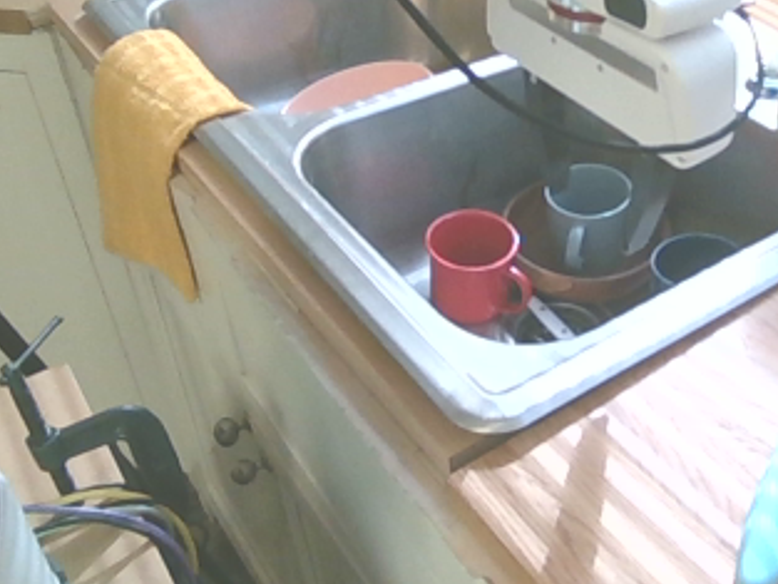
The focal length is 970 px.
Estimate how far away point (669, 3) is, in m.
0.491
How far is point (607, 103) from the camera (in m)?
0.577
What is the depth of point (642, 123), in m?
0.557
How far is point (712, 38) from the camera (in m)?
0.515
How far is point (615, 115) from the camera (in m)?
0.577
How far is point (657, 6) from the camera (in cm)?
48.9
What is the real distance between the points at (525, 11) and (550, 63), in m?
0.037
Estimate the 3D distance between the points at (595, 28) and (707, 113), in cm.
8.8
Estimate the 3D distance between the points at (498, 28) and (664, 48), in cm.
17.5
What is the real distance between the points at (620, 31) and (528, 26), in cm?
10.8
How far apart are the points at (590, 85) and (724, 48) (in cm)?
9.6
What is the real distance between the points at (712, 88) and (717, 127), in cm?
2.5
